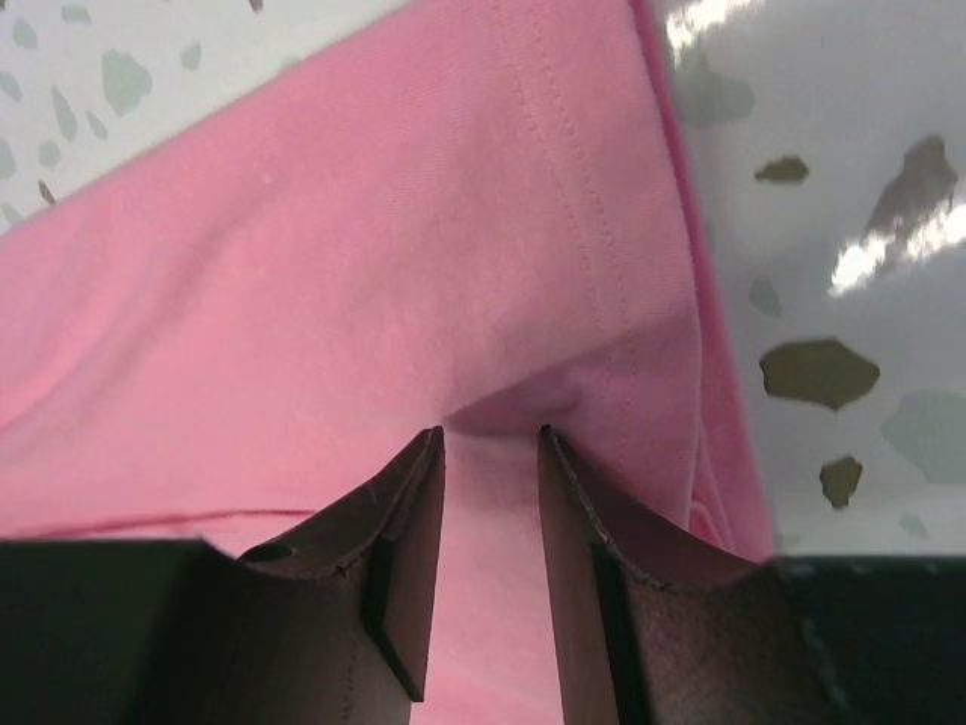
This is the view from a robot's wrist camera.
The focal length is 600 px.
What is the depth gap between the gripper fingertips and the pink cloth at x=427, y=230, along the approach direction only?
0.031 m
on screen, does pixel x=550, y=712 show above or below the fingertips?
below
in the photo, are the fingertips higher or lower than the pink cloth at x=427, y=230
lower
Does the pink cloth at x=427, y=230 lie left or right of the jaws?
left
